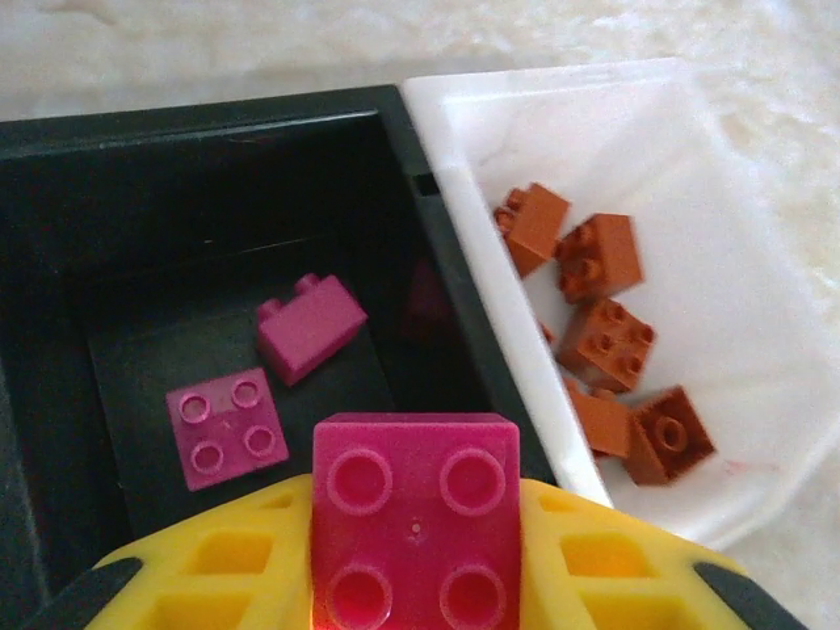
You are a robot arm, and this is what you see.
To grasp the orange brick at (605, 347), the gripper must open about 3.5 centimetres.
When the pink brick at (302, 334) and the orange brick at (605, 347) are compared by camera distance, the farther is the orange brick.
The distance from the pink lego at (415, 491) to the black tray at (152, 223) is 12.8 centimetres.
